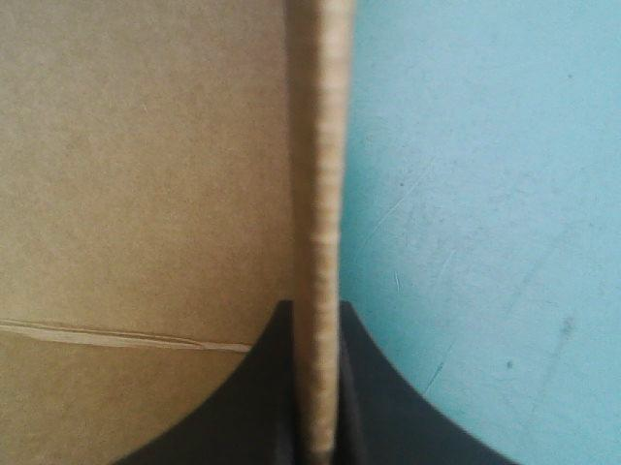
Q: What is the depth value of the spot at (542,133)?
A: 11.2in
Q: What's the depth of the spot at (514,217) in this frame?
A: 11.0in
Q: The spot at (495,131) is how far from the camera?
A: 11.4in
